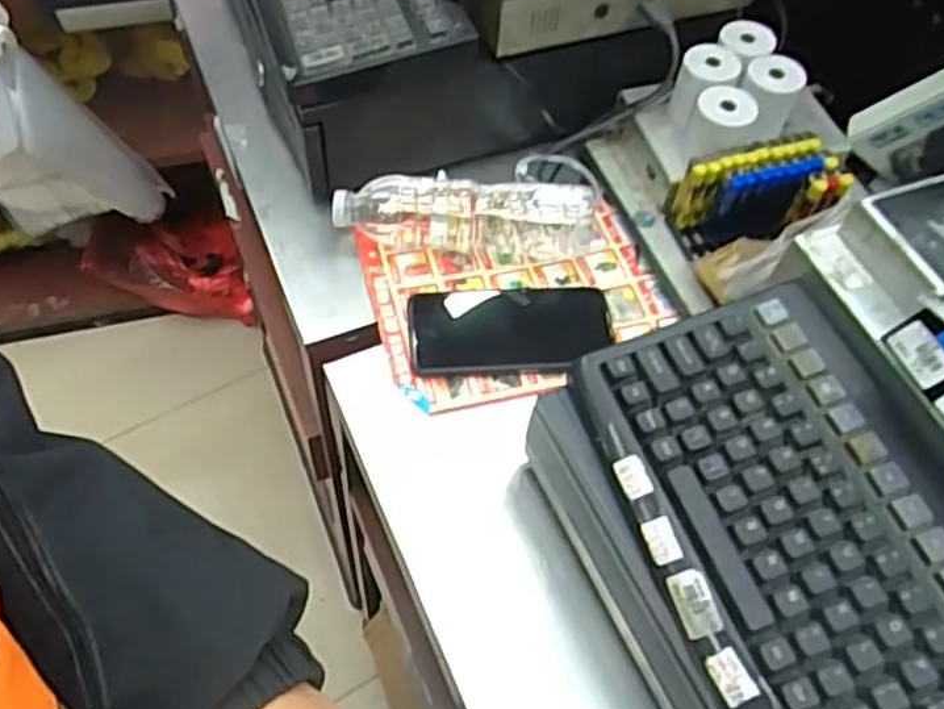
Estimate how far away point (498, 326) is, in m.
0.65
